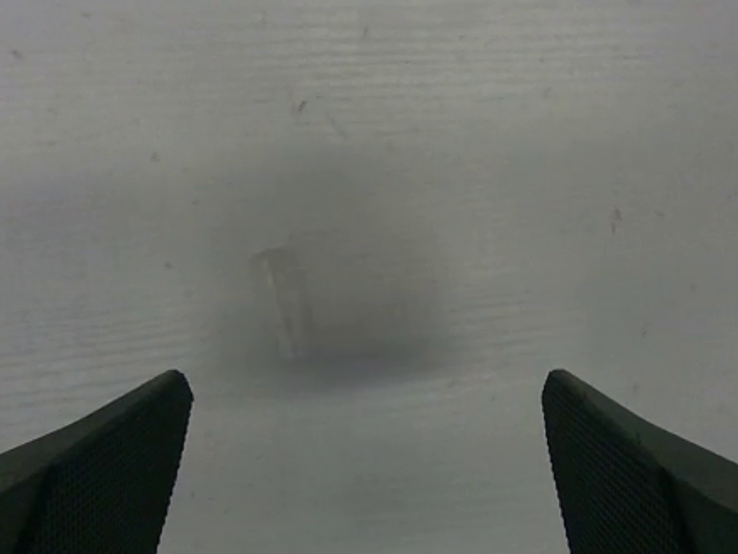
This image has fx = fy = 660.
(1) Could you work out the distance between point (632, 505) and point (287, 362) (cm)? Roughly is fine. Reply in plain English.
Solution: From point (632, 505) to point (287, 362) it is 13 centimeters.
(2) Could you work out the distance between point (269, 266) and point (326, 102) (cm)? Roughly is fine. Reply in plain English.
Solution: From point (269, 266) to point (326, 102) it is 5 centimeters.
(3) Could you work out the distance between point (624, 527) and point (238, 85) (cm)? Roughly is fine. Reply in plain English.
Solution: From point (624, 527) to point (238, 85) it is 15 centimeters.
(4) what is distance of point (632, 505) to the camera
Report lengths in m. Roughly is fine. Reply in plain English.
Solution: Point (632, 505) sits 0.09 meters from the camera.
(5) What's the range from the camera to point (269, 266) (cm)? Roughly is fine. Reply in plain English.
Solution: The range from the camera to point (269, 266) is 20 centimeters.
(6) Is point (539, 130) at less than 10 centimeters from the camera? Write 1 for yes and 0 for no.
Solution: 0
